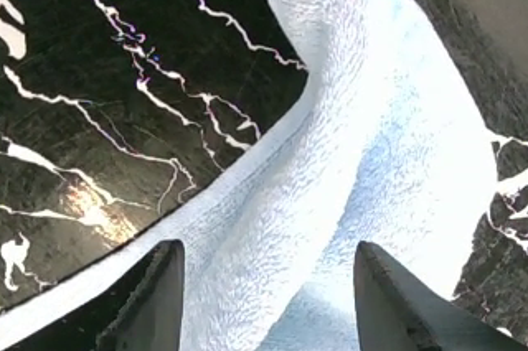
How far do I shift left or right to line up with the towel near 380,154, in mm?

Just about 36 mm right.

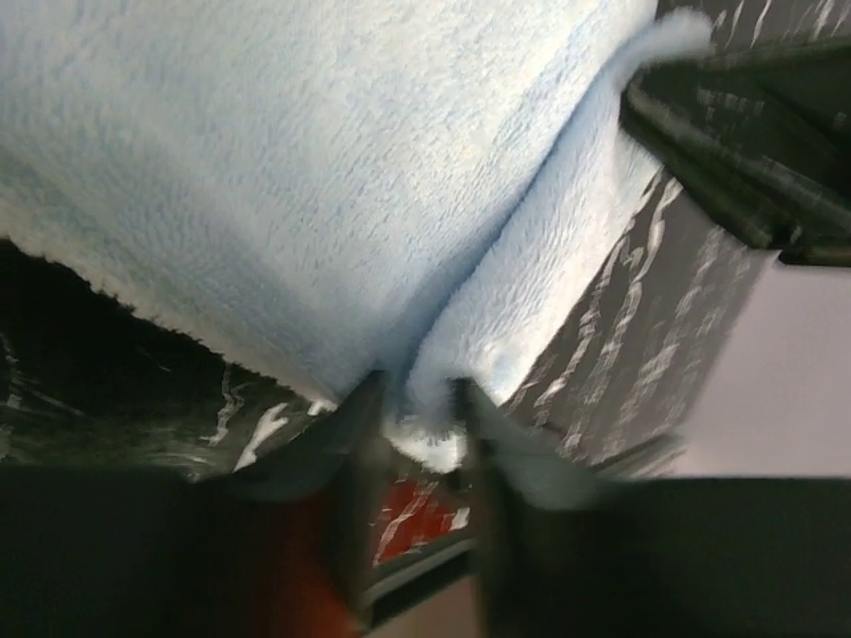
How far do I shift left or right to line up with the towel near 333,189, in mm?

Just about 19 mm left.

